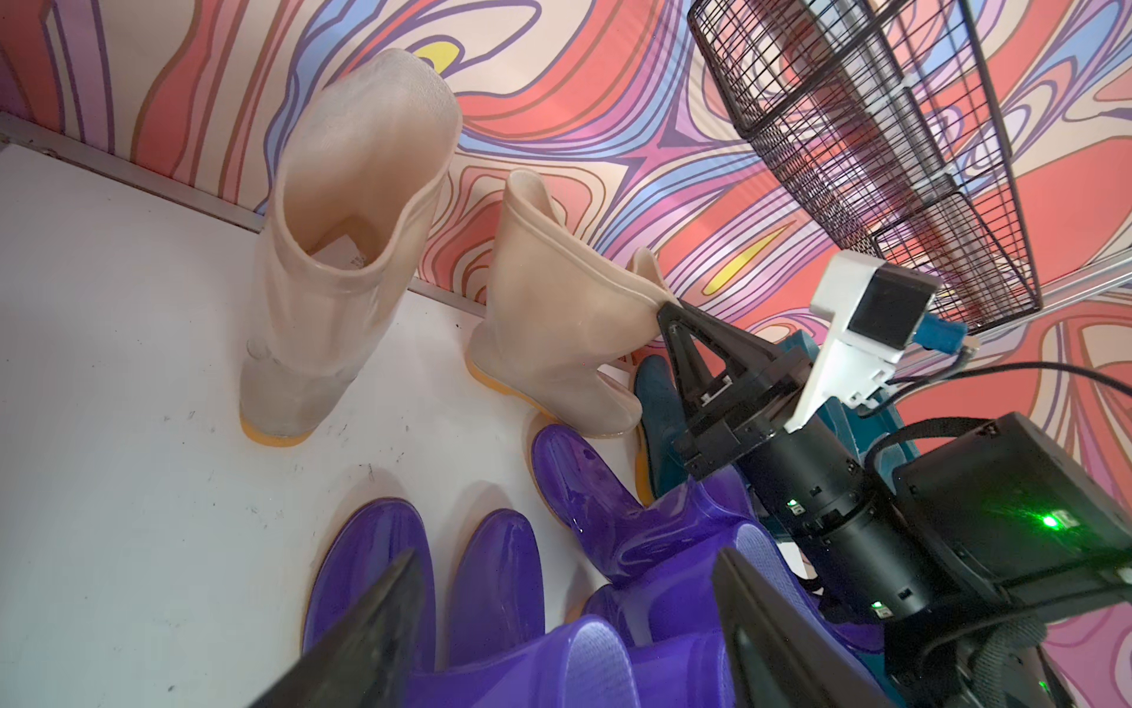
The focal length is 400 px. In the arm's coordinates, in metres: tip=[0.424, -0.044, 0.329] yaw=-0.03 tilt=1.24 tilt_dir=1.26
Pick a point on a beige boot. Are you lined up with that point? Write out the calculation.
Beige boot: pixel (572, 311)
Spot straight below the gripper: (300, 647)
Offset right in the picture ≈ 0.083 m
Offset up in the picture ≈ 0.205 m
Picture right, in the arm's axes = (cos(yaw), sin(yaw)) = (cos(-0.03), sin(-0.03)) = (1.000, -0.030)
Picture up, in the arm's axes = (-sin(yaw), cos(yaw)) = (0.030, 1.000)
Move = offset right × picture right + offset up × picture up = 0.083 × (1.000, -0.030) + 0.205 × (0.030, 1.000) = (0.089, 0.203) m
Target = tip + move = (0.424, -0.044) + (0.089, 0.203) = (0.513, 0.159) m
Length of the move = √(0.089² + 0.203²) = 0.222 m
Lined up (within 0.02 m)? 0.222 ≥ 0.02, so no
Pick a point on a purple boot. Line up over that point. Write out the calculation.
Purple boot: pixel (631, 537)
Spot straight below the gripper: (300, 647)
Offset right in the picture ≈ 0.250 m
Offset up in the picture ≈ 0.091 m
Picture right, in the arm's axes = (cos(yaw), sin(yaw)) = (cos(-0.03), sin(-0.03)) = (1.000, -0.030)
Picture up, in the arm's axes = (-sin(yaw), cos(yaw)) = (0.030, 1.000)
Move = offset right × picture right + offset up × picture up = 0.250 × (1.000, -0.030) + 0.091 × (0.030, 1.000) = (0.253, 0.083) m
Target = tip + move = (0.424, -0.044) + (0.253, 0.083) = (0.677, 0.039) m
Length of the move = √(0.253² + 0.083²) = 0.266 m
Already lined up (within 0.02 m)? 0.266 ≥ 0.02, so no
